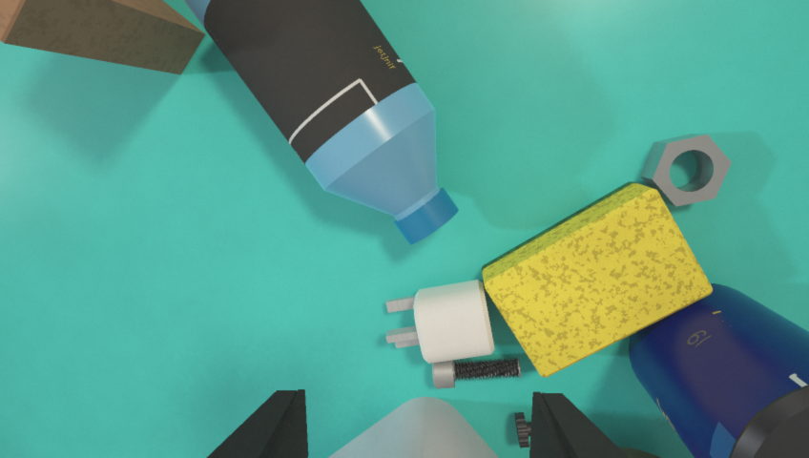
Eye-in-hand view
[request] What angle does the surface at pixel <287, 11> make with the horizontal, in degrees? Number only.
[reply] 13
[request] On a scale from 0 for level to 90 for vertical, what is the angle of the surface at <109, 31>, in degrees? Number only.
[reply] 90
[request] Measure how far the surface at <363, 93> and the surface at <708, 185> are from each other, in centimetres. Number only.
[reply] 17.4
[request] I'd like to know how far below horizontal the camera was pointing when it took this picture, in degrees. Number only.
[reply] 77
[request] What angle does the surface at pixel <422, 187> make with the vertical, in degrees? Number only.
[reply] 45
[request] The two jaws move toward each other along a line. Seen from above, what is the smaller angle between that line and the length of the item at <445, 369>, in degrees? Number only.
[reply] 6
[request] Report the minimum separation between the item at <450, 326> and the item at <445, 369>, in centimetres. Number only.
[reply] 0.6
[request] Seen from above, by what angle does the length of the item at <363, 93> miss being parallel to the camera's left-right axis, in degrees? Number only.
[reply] 54
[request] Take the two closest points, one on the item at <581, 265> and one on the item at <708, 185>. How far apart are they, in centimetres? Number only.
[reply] 0.4
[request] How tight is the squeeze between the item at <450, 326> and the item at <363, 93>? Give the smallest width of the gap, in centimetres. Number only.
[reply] 3.3
